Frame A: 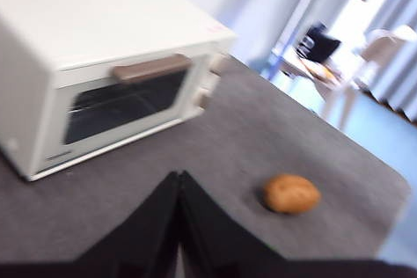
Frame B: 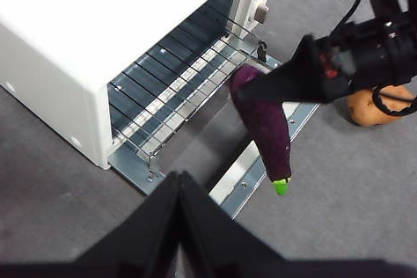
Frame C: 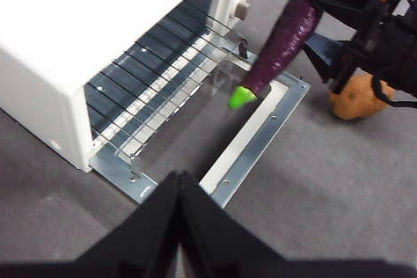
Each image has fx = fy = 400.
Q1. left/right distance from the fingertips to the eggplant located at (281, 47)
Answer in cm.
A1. Close to 11.8 cm to the right.

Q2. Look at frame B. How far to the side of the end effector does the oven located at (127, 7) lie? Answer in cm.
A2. It's 5.3 cm to the left.

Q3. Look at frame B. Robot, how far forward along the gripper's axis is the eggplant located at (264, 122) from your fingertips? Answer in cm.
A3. About 25.8 cm along the axis.

